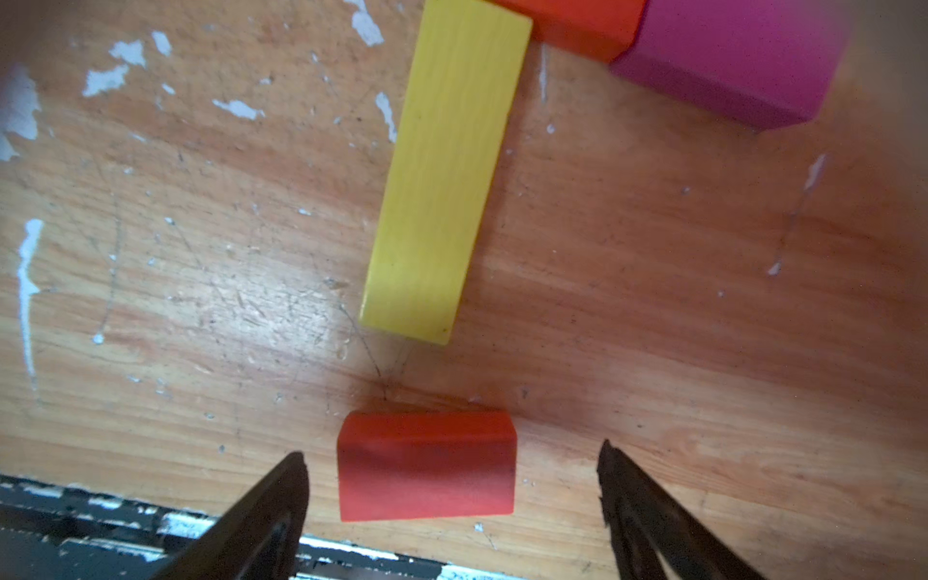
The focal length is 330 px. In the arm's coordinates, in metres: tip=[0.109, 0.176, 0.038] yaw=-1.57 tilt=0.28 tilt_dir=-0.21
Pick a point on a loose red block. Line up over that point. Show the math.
Loose red block: at (427, 466)
Going straight down, the gripper lands at: (454, 437)
Error right in the image ≈ -0.009 m
Error up in the image ≈ -0.010 m
Image right, in the arm's axes = (cos(yaw), sin(yaw)) = (cos(-1.57), sin(-1.57)) = (0.001, -1.000)
Image up, in the arm's axes = (-sin(yaw), cos(yaw)) = (1.000, 0.001)
Move = error right * image right + error up * image up = -0.009 * (0.001, -1.000) + (-0.010) * (1.000, 0.001) = (-0.010, 0.009) m
New position = tip + move = (0.109, 0.176) + (-0.010, 0.009) = (0.099, 0.185) m
Length of the move = sqrt((-0.010)^2 + 0.009^2) = 0.013 m
Lined up before the move (within 0.02 m)? 0.013 < 0.02, so yes
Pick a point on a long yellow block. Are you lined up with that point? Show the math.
Long yellow block: at (442, 176)
Going straight down, the gripper lands at: (454, 437)
Error right in the image ≈ -0.004 m
Error up in the image ≈ 0.078 m
Image right, in the arm's axes = (cos(yaw), sin(yaw)) = (cos(-1.57), sin(-1.57)) = (0.001, -1.000)
Image up, in the arm's axes = (-sin(yaw), cos(yaw)) = (1.000, 0.001)
Move = error right * image right + error up * image up = -0.004 * (0.001, -1.000) + 0.078 * (1.000, 0.001) = (0.078, 0.004) m
New position = tip + move = (0.109, 0.176) + (0.078, 0.004) = (0.187, 0.180) m
Length of the move = sqrt(0.078^2 + 0.004^2) = 0.078 m
Lined up (within 0.02 m)? 0.078 >= 0.02, so no
